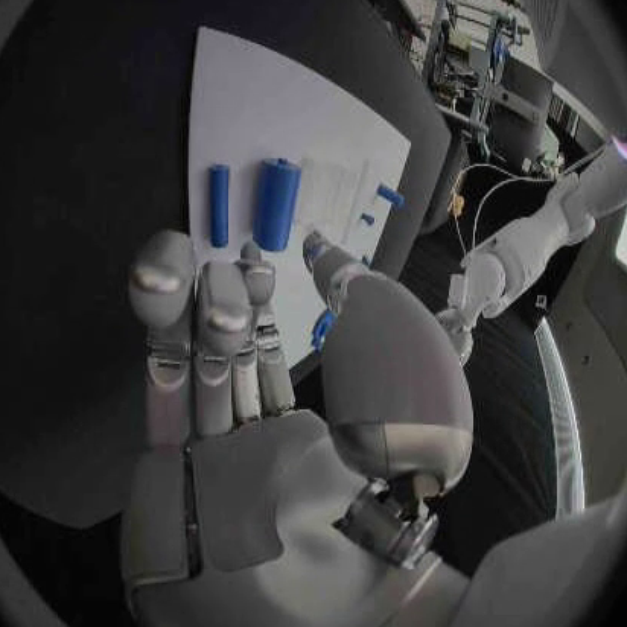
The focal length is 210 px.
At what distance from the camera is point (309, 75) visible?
12.7 cm

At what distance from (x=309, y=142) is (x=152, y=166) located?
0.14 meters

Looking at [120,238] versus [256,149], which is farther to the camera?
[256,149]

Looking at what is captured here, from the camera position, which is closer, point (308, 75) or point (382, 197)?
point (308, 75)

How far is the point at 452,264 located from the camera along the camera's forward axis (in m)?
2.33

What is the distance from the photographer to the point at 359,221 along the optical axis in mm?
307

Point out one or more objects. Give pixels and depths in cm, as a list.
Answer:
- cylinders (276, 203): 14.4 cm

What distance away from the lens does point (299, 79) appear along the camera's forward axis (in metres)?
0.12

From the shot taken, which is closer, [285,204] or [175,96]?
[175,96]

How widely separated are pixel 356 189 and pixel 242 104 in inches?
7.33

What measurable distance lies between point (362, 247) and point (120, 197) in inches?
14.15

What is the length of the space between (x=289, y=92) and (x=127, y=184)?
5.32 inches

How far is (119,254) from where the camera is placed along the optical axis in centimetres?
10.2

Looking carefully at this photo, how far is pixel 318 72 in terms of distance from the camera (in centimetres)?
13.1

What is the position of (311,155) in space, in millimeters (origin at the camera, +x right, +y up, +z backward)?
(0, 123, -177)

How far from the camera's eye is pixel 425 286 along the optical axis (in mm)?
1731

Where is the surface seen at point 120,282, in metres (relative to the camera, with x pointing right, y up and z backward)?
(-0.146, 0.016, -0.111)

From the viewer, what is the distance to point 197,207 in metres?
0.13
